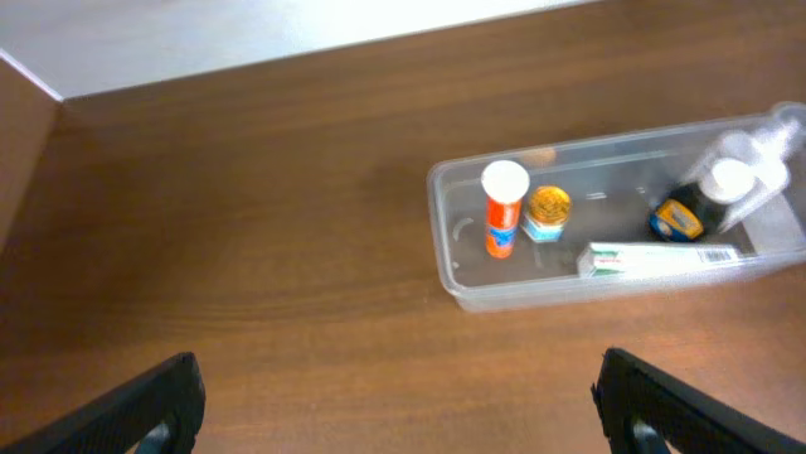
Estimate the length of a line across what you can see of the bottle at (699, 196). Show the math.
Real size: about 4.2 cm
Opposite edges: (687, 184), (722, 219)
Size in pixels = sqrt((722 - 687)^2 + (219 - 184)^2) = 49 px
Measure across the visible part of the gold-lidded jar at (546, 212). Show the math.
Real size: about 5.9 cm
Opposite edges: (540, 241), (553, 186)
Size in pixels = sqrt((553 - 540)^2 + (241 - 186)^2) = 57 px
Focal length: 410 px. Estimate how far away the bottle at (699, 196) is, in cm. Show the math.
Distance from the camera = focal length * real size / size in pixels = 410 * 4.2 / 49 = 35.1 cm
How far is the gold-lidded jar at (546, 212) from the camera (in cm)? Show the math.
Distance from the camera = focal length * real size / size in pixels = 410 * 5.9 / 57 = 42.4 cm
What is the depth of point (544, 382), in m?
0.39
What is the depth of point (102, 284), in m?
0.51
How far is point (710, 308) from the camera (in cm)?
39.2
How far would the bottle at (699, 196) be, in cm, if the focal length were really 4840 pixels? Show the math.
Distance from the camera = focal length * real size / size in pixels = 4840 * 4.2 / 49 = 414.9 cm
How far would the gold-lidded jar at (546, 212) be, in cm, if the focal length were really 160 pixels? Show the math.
Distance from the camera = focal length * real size / size in pixels = 160 * 5.9 / 57 = 16.6 cm
